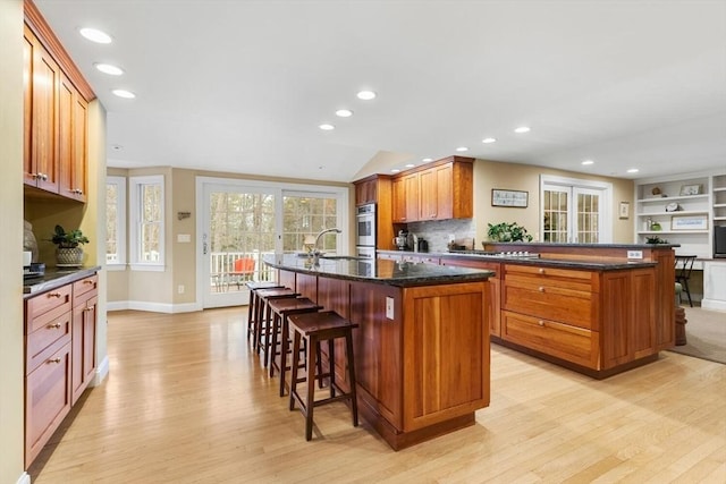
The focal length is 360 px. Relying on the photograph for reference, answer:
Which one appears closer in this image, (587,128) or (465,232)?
(587,128)

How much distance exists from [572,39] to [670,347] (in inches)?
117

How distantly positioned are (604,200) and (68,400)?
25.7 ft

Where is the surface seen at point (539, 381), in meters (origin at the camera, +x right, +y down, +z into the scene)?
(1.38, 1.10, 2.82)

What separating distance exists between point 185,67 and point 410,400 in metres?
2.47

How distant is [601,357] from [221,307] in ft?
16.7

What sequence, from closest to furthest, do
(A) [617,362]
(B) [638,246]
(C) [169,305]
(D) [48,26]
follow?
(D) [48,26] < (A) [617,362] < (B) [638,246] < (C) [169,305]

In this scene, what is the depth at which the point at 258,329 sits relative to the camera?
366 centimetres

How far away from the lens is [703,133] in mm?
3898

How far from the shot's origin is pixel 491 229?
507 cm

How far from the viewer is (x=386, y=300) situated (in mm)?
2029

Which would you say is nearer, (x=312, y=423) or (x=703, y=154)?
(x=312, y=423)

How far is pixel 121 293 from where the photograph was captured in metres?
5.52

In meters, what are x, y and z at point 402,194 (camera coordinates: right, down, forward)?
(0.67, -0.82, 6.16)

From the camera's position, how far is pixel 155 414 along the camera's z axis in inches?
90.9

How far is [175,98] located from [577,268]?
3.49 m

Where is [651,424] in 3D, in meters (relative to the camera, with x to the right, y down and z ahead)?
(1.74, 1.10, 2.16)

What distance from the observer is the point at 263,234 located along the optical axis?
604 centimetres

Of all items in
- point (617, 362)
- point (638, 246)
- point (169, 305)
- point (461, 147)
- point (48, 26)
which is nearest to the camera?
point (48, 26)

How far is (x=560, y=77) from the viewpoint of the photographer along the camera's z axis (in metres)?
2.50

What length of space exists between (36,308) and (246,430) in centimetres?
125

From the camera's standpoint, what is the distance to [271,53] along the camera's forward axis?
2162 millimetres

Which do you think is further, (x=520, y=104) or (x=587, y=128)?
(x=587, y=128)
